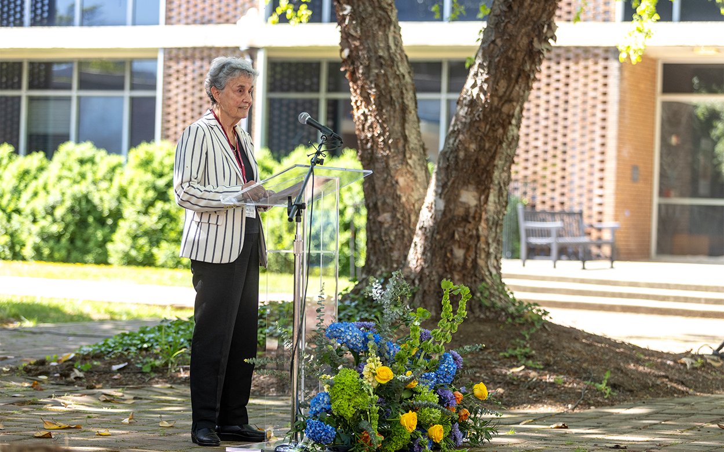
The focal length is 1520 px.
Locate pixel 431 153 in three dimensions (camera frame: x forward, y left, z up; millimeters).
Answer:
(31344, -1431, 1509)

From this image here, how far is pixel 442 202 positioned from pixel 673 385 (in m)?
2.27

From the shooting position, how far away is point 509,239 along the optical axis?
93.0 feet

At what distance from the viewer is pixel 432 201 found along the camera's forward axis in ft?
39.4

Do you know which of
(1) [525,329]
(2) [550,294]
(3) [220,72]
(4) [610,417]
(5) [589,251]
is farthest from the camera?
(5) [589,251]

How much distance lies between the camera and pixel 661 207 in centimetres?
2969

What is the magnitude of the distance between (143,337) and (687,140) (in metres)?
18.7

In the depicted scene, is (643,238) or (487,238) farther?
(643,238)

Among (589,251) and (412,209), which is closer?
(412,209)

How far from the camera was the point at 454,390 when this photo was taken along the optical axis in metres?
7.36

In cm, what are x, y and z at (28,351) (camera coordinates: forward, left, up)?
(1316, 289, -109)

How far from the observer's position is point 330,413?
21.3 ft

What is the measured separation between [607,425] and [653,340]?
23.6ft

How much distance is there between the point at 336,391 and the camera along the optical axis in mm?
6391

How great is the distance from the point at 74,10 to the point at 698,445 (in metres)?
27.2

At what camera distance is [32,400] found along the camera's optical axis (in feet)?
31.0

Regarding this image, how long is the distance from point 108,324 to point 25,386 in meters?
6.11

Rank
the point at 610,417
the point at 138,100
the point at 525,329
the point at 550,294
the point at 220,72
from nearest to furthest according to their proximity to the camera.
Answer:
the point at 220,72, the point at 610,417, the point at 525,329, the point at 550,294, the point at 138,100

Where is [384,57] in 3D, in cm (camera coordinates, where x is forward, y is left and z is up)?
(1305, -20, 145)

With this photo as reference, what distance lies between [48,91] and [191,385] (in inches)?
1102

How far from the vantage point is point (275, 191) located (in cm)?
687

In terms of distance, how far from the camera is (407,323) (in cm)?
708

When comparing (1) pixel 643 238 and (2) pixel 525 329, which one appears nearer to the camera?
(2) pixel 525 329
